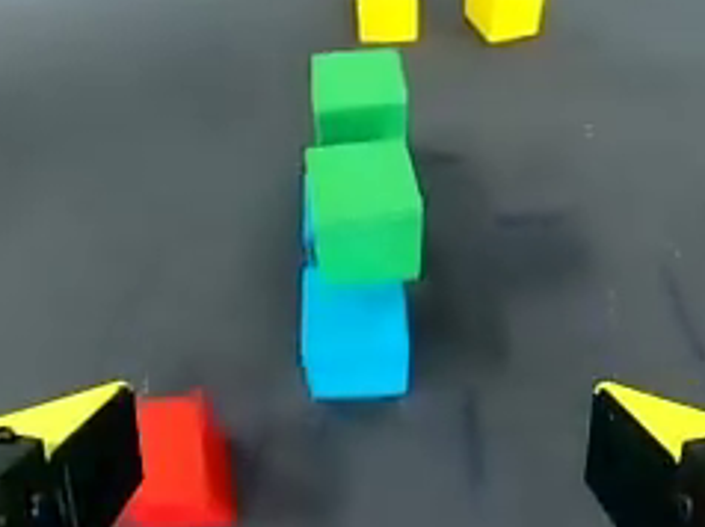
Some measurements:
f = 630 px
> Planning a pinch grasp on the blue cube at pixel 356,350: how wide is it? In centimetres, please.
3.0cm
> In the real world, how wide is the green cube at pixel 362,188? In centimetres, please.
2.9cm
